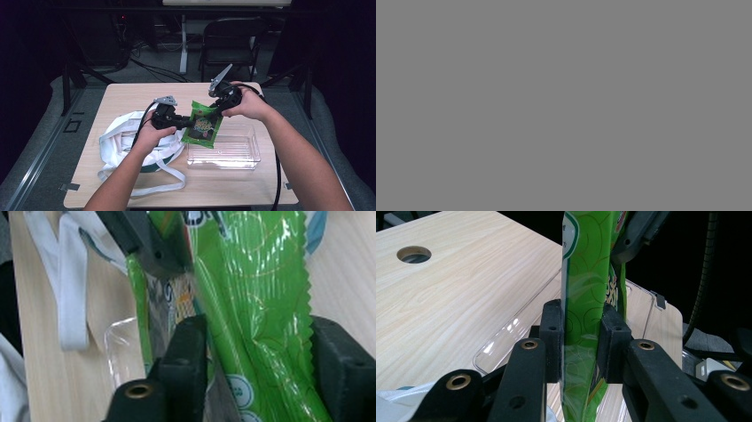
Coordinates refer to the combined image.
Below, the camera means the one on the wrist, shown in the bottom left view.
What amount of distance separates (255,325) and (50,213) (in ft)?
1.25

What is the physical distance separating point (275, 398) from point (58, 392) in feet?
0.98

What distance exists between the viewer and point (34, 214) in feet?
1.30

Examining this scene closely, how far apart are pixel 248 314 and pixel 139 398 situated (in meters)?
0.04

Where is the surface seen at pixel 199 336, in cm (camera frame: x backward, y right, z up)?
(-8.6, 0.3, -0.5)

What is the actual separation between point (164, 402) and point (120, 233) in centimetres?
8.2

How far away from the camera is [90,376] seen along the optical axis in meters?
0.33

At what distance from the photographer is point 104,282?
14.05 inches

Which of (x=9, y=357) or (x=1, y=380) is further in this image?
(x=9, y=357)

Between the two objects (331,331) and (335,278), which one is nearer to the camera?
(331,331)

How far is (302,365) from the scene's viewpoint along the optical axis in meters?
0.08

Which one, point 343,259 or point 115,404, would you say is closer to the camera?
point 115,404

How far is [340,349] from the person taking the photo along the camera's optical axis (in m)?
0.07

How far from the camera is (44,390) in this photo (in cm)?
33.8

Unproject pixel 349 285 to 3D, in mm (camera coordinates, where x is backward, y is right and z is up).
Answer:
(-295, 159, 31)

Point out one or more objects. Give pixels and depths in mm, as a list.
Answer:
- packet (247, 278): 87 mm

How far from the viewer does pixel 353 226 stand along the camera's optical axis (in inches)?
12.21

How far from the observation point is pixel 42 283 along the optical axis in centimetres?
37.4
